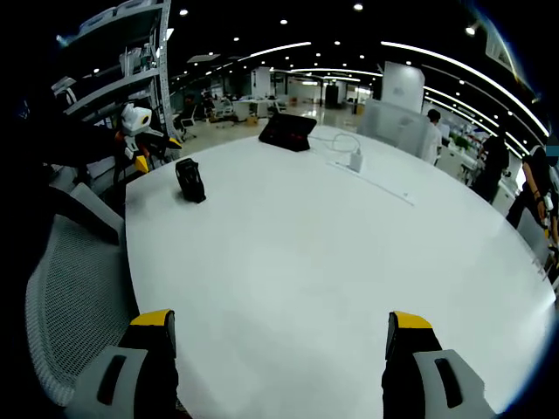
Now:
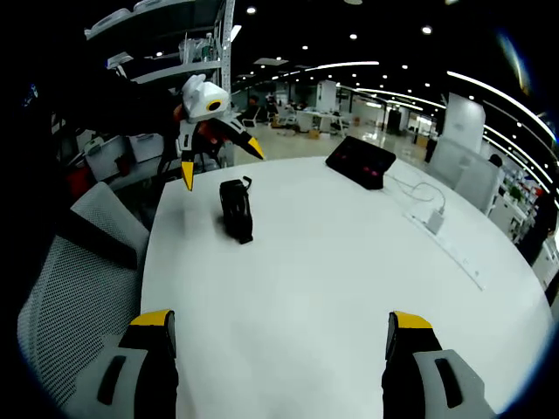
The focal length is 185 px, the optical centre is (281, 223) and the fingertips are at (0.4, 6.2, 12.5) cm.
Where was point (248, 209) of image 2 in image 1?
[199, 177]
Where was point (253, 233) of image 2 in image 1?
[205, 193]
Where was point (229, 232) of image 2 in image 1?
[187, 198]
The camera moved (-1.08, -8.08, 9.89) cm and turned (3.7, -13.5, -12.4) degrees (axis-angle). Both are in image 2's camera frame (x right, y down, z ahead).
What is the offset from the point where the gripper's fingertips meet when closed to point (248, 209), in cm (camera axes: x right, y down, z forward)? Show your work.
Match in image 1: (199, 177)
Lens distortion: too large to triangulate
Estimated depth ≈ 31.1 cm
Right of the camera ≈ -5.6 cm
Down from the camera ≈ -2.2 cm
Offset = (right, down, depth) - fingertips = (-5.6, -2.2, 31.1) - (0.4, 6.2, 12.5) = (-6.0, -8.4, 18.6) cm
Would the fingertips close on that exact spot? no
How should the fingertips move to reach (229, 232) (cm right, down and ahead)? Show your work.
Match in image 1: (187, 198)
Lens distortion: too large to triangulate
Estimated depth ≈ 33.0 cm
Right of the camera ≈ -9.6 cm
Down from the camera ≈ 1.8 cm
Offset = (right, down, depth) - fingertips = (-9.6, 1.8, 33.0) - (0.4, 6.2, 12.5) = (-10.0, -4.4, 20.5) cm
Would the fingertips close on that exact spot? no
